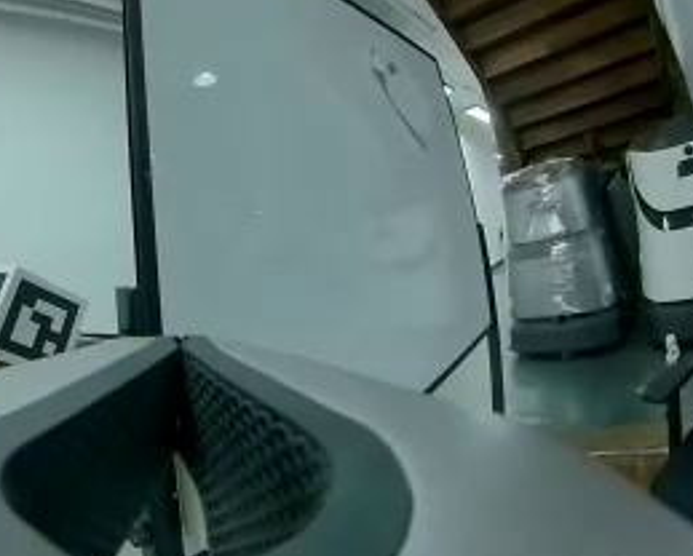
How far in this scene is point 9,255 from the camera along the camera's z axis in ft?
4.628

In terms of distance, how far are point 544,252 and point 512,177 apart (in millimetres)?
454

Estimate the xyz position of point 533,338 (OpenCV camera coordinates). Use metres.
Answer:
(1.076, 0.371, 2.520)

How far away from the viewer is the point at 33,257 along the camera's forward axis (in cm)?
150.7

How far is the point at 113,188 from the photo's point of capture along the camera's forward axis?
1.843 meters

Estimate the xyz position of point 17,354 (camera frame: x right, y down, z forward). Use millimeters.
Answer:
(-199, 65, 209)

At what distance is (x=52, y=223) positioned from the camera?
5.168 feet

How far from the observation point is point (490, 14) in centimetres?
234.2

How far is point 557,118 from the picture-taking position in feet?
9.661

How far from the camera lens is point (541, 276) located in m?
2.454

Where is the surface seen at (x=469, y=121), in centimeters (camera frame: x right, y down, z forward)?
(151.1, -170.9, 471.1)

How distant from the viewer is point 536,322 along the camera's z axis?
2508 mm

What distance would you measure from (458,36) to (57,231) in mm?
2676

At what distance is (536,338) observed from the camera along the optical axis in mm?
2513
